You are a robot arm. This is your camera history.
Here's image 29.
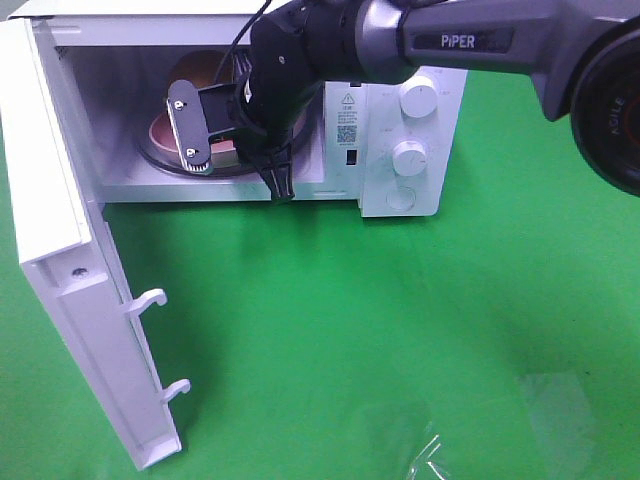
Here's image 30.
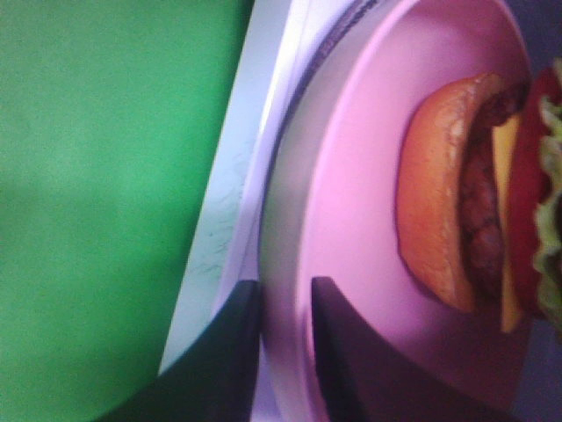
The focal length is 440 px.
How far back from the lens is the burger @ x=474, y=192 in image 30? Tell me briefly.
Around 0.170 meters.
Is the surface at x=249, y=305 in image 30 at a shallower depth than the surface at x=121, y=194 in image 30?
yes
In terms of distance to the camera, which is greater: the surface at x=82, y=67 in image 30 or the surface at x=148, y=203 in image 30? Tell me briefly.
Farther: the surface at x=148, y=203 in image 30
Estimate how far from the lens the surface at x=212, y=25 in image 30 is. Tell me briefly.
Close to 0.188 meters.
